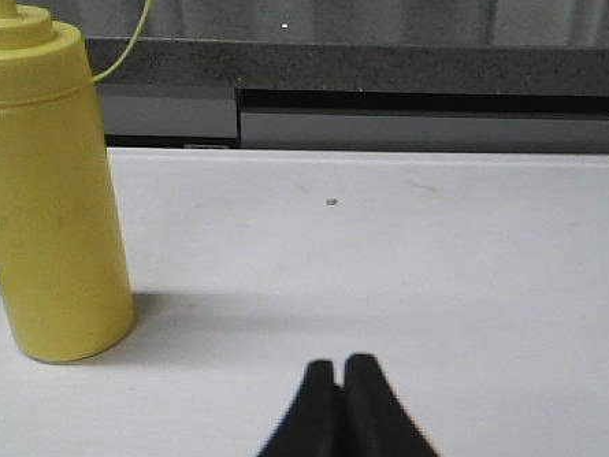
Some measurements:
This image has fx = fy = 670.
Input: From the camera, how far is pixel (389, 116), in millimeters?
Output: 575
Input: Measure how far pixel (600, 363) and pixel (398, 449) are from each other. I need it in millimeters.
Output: 308
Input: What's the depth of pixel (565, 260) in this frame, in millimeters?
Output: 434
